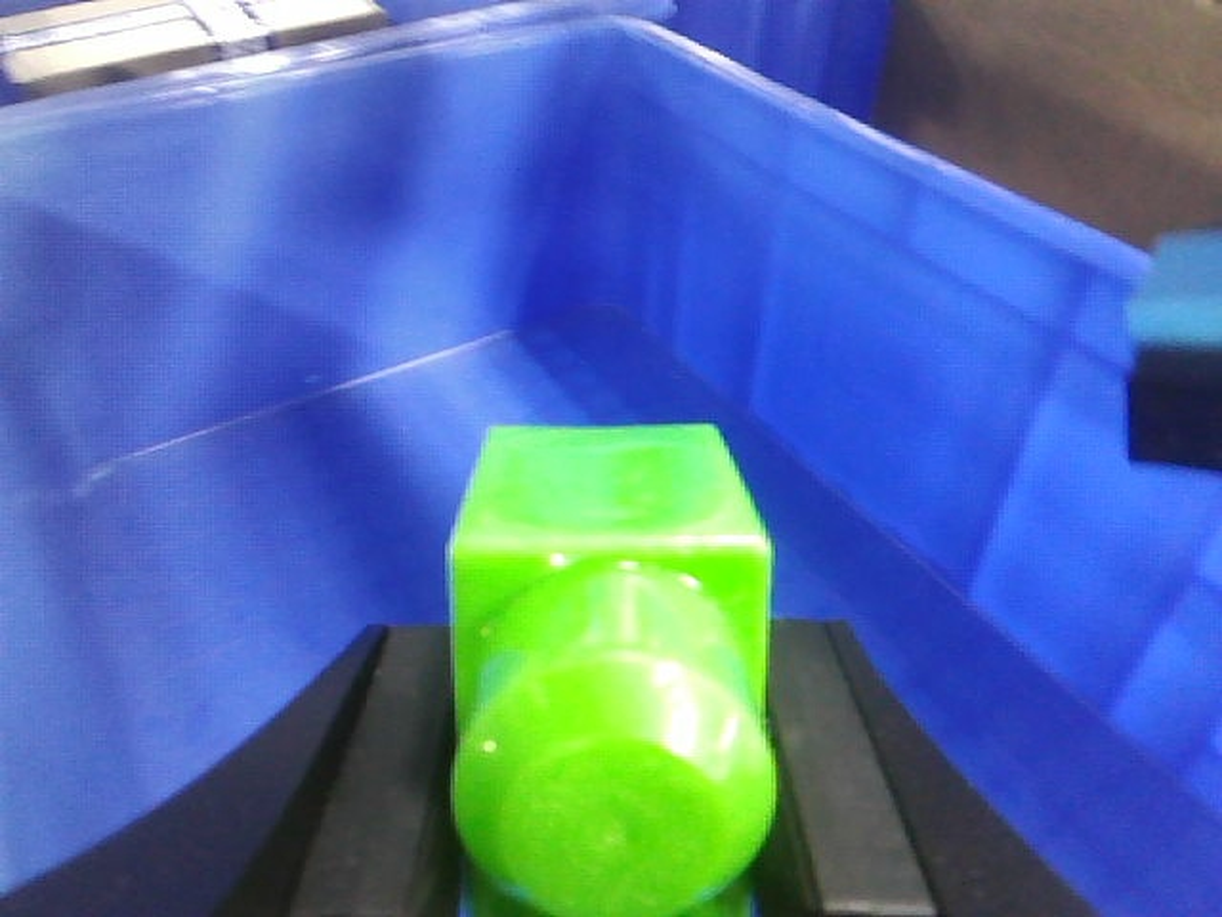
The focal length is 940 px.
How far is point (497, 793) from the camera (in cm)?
8.3
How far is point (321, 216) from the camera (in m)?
0.427
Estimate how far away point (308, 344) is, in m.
0.460
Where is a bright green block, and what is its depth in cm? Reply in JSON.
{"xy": [613, 554], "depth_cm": 9.3}
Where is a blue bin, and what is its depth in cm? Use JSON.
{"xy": [281, 285], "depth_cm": 43.6}
